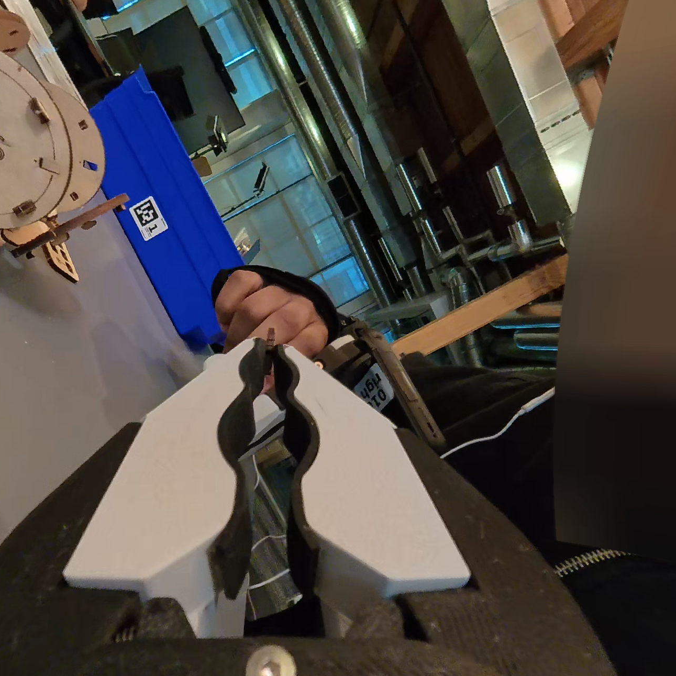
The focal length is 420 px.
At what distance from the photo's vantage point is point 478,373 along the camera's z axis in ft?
1.428

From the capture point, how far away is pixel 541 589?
6.4 cm

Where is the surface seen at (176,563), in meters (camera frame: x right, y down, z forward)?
(-0.025, 0.035, 0.059)

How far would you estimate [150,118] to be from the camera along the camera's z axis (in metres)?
0.463

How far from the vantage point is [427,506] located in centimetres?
7.6

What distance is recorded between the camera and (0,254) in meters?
0.173

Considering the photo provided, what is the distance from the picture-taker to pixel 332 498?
0.075 m

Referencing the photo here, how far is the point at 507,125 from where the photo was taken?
2818mm

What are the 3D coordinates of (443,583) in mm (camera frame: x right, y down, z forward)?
(16, 38, 63)

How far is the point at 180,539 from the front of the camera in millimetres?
63

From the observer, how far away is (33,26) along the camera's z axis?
57.7 centimetres
